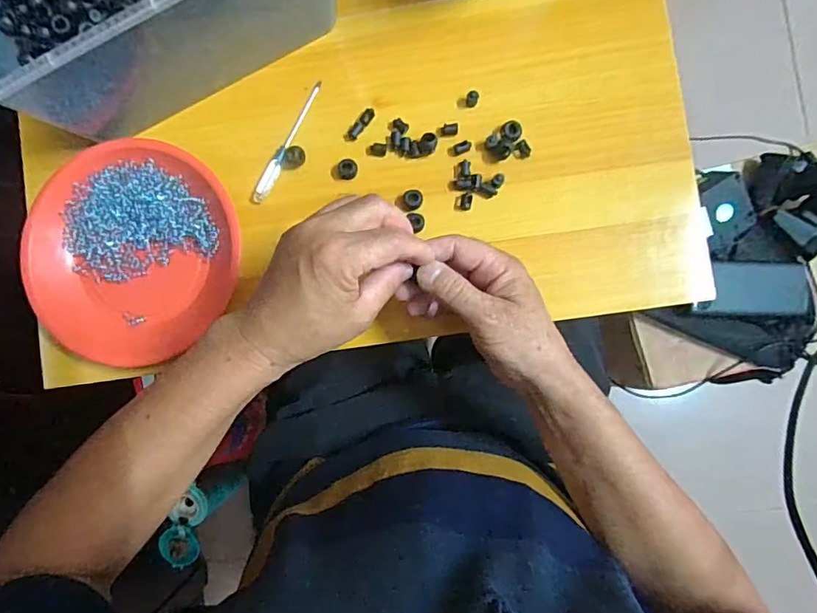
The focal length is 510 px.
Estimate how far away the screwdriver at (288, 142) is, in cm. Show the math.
Opposite edges: (321, 85), (254, 204)
True span parallel to the image plane ≈ 12.2 cm
Span in pixels = √((321 - 254)² + (204 - 85)²) = 137 px
Distance = focal length · true span / span in pixels = 510 · 12.2 / 137 = 45.4 cm
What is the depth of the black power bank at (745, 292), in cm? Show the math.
Opposite edges: (692, 306), (812, 308)
True span parallel to the image plane ≈ 15.6 cm
Span in pixels = √((812 - 692)² + (308 - 306)²) = 120 px
Distance = focal length · true span / span in pixels = 510 · 15.6 / 120 = 66.3 cm
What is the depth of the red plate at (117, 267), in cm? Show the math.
Opposite edges: (130, 137), (130, 369)
True span parallel to the image plane ≈ 20.6 cm
Span in pixels = 369 - 137 = 232 px
Distance = focal length · true span / span in pixels = 510 · 20.6 / 232 = 45.3 cm
